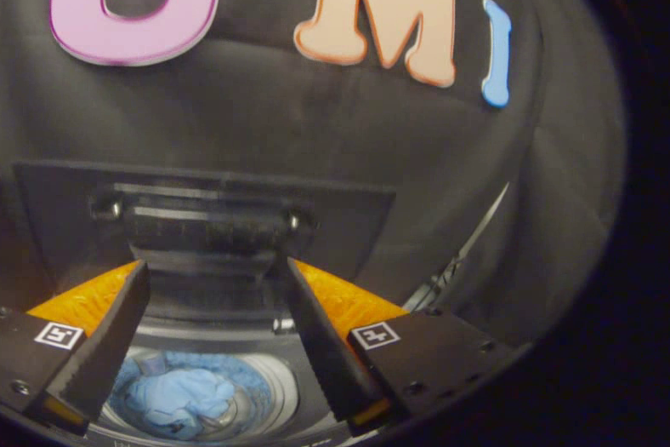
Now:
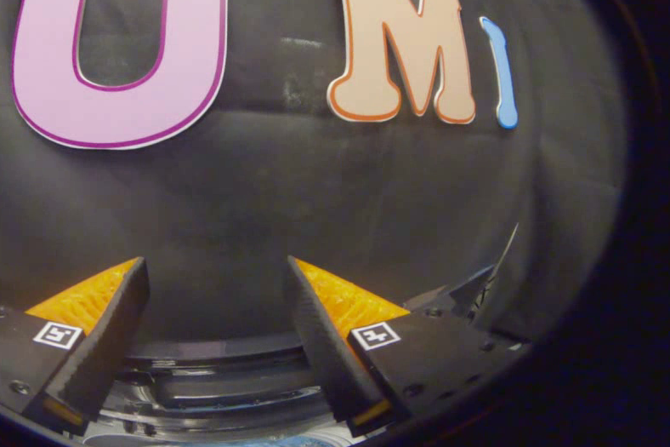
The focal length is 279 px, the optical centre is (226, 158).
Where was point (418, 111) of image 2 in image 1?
[386, 63]
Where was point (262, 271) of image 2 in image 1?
[233, 171]
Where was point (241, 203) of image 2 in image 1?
[220, 113]
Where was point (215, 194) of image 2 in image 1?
[201, 105]
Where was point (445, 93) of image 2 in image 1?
[419, 53]
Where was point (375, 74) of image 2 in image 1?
[342, 24]
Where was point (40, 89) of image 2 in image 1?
[72, 20]
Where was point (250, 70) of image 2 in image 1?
[237, 14]
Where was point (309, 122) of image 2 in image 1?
[280, 54]
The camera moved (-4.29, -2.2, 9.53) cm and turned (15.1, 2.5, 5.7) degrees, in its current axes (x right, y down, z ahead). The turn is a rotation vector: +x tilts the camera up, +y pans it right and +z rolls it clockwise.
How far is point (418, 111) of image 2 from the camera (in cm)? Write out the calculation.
Match in image 1: (386, 63)
Lens distortion: too large to triangulate
Depth by eye ≈ 30.6 cm
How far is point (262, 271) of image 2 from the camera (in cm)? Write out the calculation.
Match in image 1: (233, 171)
Lens distortion: too large to triangulate
Depth by eye ≈ 30.5 cm
